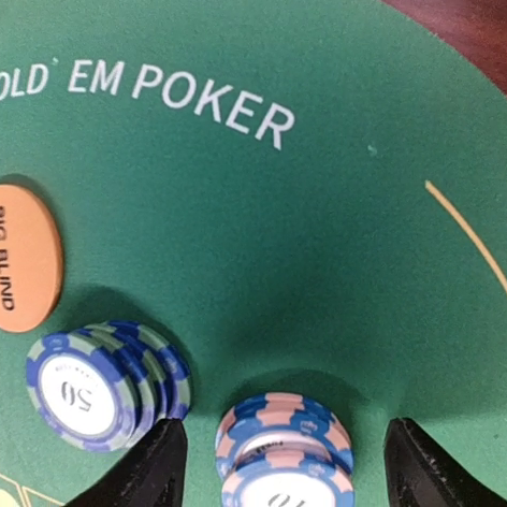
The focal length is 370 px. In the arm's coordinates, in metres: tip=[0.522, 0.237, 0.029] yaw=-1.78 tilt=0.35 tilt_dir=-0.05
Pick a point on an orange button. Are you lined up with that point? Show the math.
Orange button: pixel (12, 259)
Spot straight below the gripper: (285, 441)
Offset right in the picture: about -0.087 m
Offset up in the picture: about 0.052 m
Picture right, in the arm's axes = (cos(yaw), sin(yaw)) = (cos(-1.78), sin(-1.78)) = (-0.208, -0.978)
Picture up, in the arm's axes = (-sin(yaw), cos(yaw)) = (0.978, -0.208)
Move = offset right * picture right + offset up * picture up = -0.087 * (-0.208, -0.978) + 0.052 * (0.978, -0.208) = (0.069, 0.074) m
New position = tip + move = (0.522, 0.237) + (0.069, 0.074) = (0.591, 0.311) m
Length of the move = sqrt(0.069^2 + 0.074^2) = 0.101 m
Lined up (within 0.02 m)? 0.101 >= 0.02, so no
